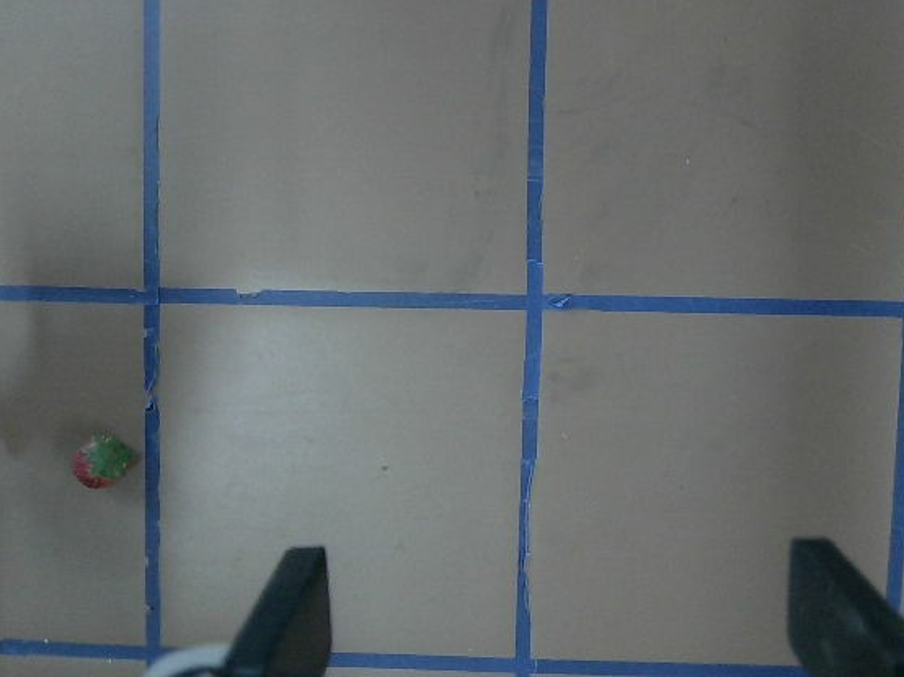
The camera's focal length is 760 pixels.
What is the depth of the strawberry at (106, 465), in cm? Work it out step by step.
Real span ≈ 2.9 cm
Endpoints: (85, 445), (119, 478)
Span in pixels = sqrt((119 - 85)^2 + (478 - 445)^2) = 47 px
Depth = focal length * real span / span in pixels = 760 * 2.9 / 47 = 46.9 cm
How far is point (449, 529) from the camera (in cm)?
48.9
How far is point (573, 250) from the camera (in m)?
0.47
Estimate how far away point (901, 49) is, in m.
0.46
